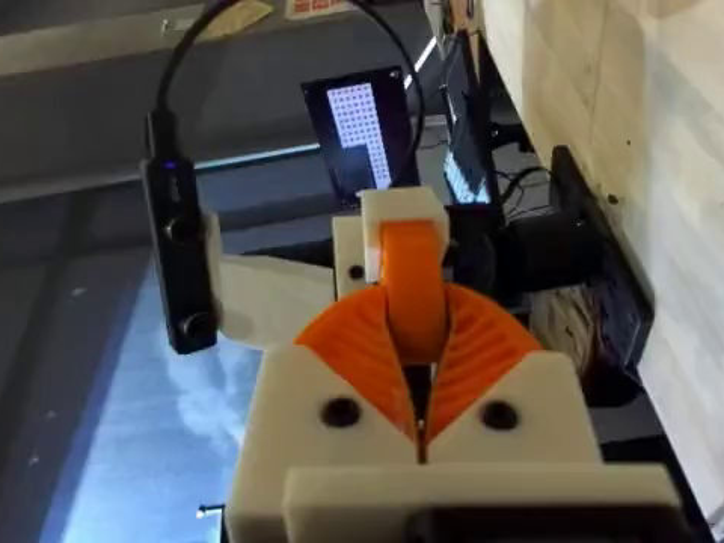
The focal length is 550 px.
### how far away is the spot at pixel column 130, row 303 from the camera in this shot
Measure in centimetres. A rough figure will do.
298 cm

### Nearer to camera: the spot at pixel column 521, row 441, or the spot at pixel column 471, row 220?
the spot at pixel column 521, row 441

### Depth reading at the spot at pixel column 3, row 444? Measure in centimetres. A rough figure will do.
265 cm

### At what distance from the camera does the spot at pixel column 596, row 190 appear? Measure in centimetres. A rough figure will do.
42 cm

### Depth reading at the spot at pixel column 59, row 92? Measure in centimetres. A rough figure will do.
333 cm

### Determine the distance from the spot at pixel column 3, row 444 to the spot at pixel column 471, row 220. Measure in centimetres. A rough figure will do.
294 cm

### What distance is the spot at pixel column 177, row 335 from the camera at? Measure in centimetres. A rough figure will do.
35 cm

